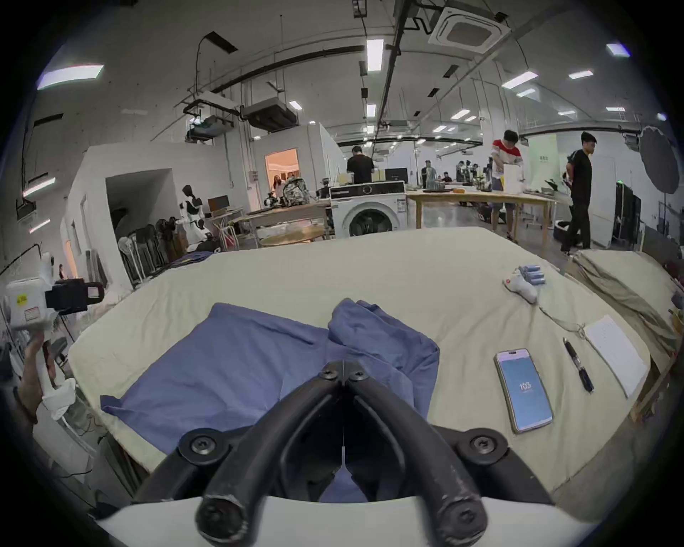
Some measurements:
- How far away does the spot at pixel [280, 351] sit from the point where this was shot?
- 0.37 m
- What's the camera's distance to the spot at pixel [284, 99]?
- 5.80 m
- How far is the spot at pixel [428, 280] from where the picture was taken?
- 0.55 m
